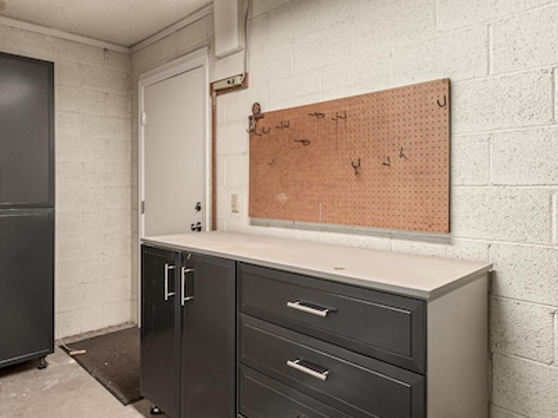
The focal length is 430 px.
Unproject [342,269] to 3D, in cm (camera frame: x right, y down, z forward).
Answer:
(23, 21, 155)

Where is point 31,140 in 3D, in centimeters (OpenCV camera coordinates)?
(-170, -48, 300)

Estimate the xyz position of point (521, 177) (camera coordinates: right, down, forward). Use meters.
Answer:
(0.89, -0.12, 1.55)

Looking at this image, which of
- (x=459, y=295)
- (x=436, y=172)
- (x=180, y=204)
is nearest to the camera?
(x=459, y=295)

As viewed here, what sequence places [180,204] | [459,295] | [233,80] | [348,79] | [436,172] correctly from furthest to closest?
[180,204] > [233,80] > [348,79] > [436,172] > [459,295]

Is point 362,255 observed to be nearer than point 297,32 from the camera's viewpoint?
Yes

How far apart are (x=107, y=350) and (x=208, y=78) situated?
2.23 m

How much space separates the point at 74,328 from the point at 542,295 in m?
3.58

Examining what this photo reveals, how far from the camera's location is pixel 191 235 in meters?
2.65

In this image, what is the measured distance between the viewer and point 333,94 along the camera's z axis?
218 centimetres

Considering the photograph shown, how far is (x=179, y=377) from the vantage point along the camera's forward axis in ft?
7.34

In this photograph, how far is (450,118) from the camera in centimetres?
173

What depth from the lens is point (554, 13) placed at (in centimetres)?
144

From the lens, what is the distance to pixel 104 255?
3931 mm

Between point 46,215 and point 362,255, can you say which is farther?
point 46,215

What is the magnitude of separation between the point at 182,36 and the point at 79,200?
164 cm

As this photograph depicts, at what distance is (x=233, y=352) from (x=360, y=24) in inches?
64.4

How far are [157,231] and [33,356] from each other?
121 centimetres

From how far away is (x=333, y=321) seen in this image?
58.9 inches

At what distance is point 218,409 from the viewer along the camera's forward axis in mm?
1995

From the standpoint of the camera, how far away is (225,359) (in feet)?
6.37

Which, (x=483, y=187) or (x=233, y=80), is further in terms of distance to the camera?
(x=233, y=80)

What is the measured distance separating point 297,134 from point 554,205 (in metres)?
1.29
